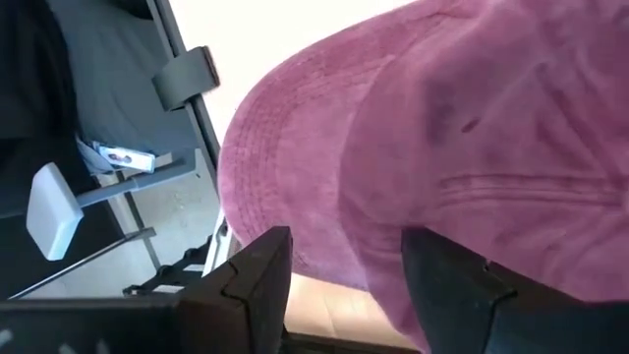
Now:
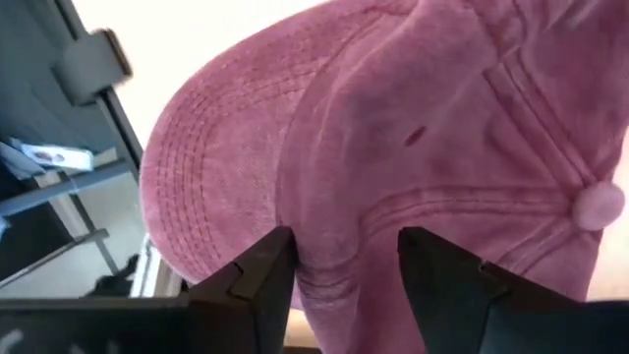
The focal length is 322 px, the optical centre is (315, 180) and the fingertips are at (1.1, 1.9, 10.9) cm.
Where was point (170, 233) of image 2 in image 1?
[241, 205]
